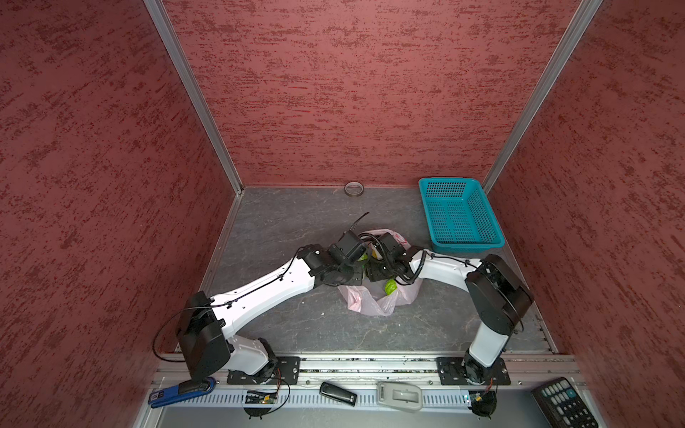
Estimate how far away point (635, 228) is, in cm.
61.5
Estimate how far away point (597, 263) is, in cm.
70.7
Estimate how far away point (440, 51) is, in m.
0.813
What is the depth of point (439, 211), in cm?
115.4
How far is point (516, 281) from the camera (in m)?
0.507
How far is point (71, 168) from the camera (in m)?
0.519
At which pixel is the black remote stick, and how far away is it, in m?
(327, 389), 0.689 m
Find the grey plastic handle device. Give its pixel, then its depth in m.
(408, 396), 0.694 m
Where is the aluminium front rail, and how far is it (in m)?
(338, 370), 0.766 m
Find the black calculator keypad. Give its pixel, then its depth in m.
(559, 402), 0.695 m
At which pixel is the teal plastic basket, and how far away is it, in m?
(461, 218), 1.130 m
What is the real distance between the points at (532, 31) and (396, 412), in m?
1.171
